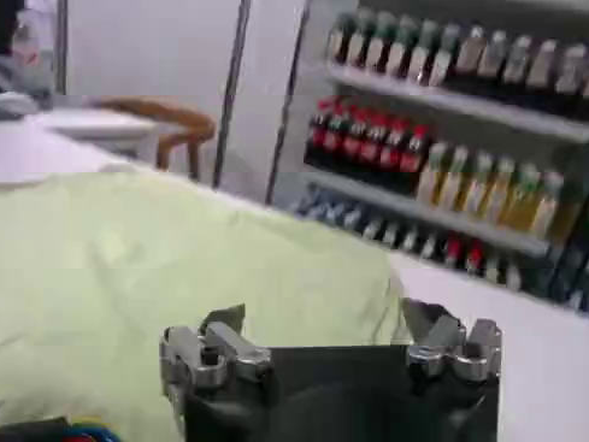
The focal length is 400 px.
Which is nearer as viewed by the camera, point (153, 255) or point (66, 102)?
point (153, 255)

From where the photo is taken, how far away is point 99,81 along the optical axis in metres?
2.070

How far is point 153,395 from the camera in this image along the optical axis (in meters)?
0.259

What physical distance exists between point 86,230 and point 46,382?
0.697 ft

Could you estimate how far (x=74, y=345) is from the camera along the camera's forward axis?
0.289 metres

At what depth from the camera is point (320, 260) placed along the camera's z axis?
0.459m

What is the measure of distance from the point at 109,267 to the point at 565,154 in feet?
4.247

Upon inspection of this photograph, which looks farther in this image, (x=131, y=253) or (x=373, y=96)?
(x=373, y=96)

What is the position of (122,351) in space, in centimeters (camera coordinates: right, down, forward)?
(-12.3, 9.3, 29.0)

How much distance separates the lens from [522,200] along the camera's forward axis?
3.828ft

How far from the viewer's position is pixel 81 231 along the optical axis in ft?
1.422

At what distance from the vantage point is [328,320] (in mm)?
359

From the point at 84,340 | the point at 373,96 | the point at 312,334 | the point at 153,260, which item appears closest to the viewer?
the point at 84,340

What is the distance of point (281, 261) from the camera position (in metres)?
0.443

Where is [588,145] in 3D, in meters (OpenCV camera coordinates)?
(0.870, -0.225, 1.124)

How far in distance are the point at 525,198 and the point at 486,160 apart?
0.165 m

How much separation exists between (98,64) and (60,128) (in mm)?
1564

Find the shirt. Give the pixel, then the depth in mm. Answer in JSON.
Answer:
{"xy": [109, 264], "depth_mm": 387}
